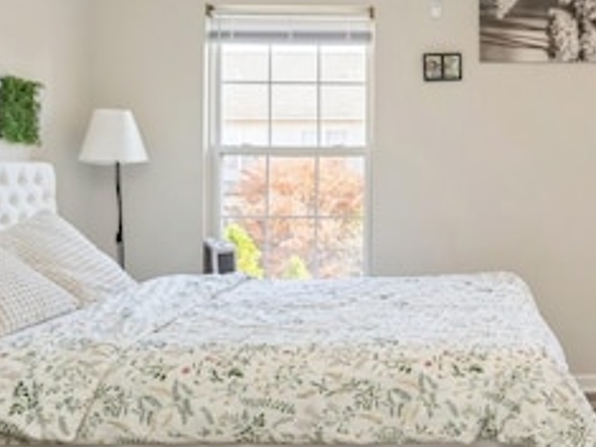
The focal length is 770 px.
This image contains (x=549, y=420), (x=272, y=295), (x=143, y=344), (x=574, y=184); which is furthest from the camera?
(x=574, y=184)

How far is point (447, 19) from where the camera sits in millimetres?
3901

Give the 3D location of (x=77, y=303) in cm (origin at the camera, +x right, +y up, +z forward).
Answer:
(-75, -28, 310)

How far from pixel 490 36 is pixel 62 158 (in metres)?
2.21

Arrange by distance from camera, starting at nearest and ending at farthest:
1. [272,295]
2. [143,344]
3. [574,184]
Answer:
[143,344], [272,295], [574,184]

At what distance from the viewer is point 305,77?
4.19 meters

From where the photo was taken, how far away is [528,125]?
384 centimetres

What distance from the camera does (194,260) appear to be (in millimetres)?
4299

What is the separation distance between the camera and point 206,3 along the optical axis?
418 cm

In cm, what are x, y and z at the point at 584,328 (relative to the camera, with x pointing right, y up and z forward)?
(149, -56, 385)

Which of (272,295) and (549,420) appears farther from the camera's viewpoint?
(272,295)

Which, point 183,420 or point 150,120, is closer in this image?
point 183,420

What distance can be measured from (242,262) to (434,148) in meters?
1.18

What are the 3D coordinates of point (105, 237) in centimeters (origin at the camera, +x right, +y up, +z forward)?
(-94, -6, 439)

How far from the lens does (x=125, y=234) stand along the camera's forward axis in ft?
14.3

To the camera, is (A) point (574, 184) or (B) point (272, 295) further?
(A) point (574, 184)

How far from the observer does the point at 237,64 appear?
4266 mm

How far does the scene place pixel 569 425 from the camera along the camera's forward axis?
79.1 inches

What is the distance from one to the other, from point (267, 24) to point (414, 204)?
48.5 inches

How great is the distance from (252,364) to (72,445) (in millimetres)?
496

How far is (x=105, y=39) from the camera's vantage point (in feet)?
14.2

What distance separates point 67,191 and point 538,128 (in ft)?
7.84

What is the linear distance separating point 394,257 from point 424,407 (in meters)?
1.99
